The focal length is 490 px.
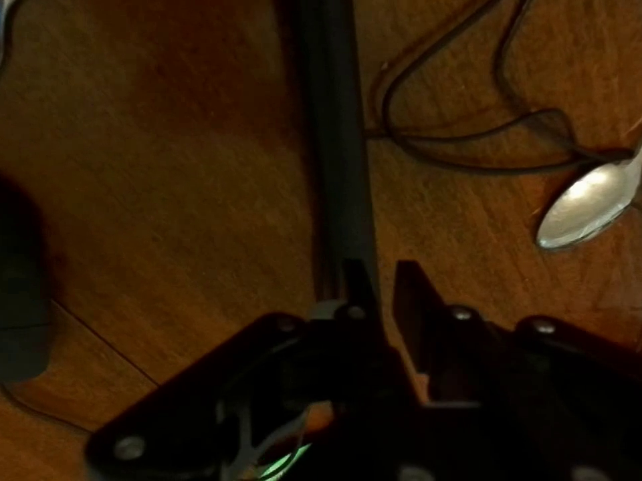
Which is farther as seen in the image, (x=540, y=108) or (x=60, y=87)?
(x=540, y=108)

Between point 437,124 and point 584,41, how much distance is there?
0.265 feet

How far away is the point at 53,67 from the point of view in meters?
0.191

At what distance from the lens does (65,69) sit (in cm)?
19.3

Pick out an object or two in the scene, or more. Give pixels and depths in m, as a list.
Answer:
- long black rod (336, 134): 0.224 m
- silver spoon (586, 204): 0.290 m

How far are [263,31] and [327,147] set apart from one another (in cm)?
5.7

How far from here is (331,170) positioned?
233mm

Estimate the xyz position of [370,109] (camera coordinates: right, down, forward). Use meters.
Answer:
(0.024, -0.063, 0.238)

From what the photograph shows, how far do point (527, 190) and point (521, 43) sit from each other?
82 mm

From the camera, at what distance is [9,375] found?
22.7 cm

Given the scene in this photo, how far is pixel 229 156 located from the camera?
0.228 meters

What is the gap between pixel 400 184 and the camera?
0.261 meters

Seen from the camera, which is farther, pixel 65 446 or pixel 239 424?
pixel 65 446

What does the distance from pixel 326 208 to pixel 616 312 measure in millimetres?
238

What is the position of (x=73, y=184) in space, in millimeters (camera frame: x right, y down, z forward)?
(-112, -26, 215)

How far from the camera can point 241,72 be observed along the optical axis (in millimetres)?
211

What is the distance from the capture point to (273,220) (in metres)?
0.250

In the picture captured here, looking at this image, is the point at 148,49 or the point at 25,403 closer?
the point at 148,49
